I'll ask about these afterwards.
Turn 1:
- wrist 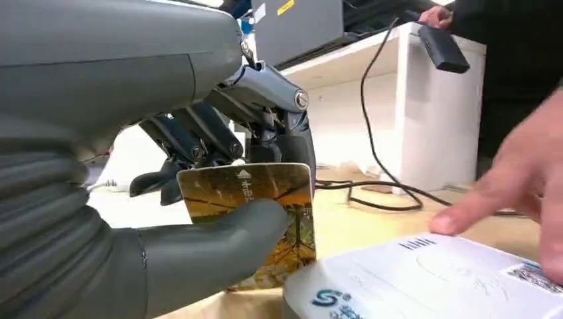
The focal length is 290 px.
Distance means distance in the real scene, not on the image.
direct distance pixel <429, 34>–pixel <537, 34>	7.5 inches
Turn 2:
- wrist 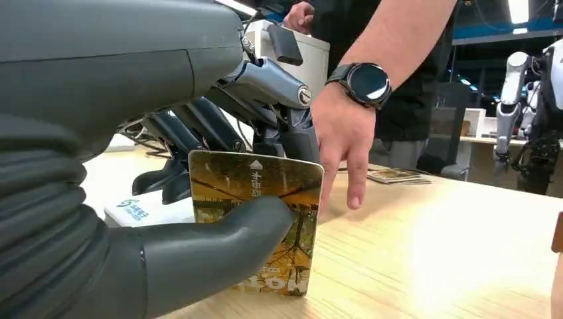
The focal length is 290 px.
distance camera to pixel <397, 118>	21.7 inches
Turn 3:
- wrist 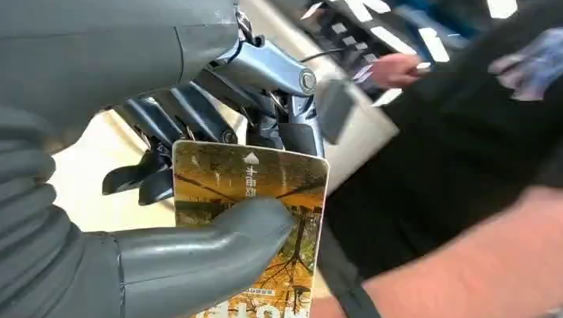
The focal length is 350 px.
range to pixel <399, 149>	20.8 inches
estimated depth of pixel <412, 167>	20.0 inches
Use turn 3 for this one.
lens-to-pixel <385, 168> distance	21.2 inches
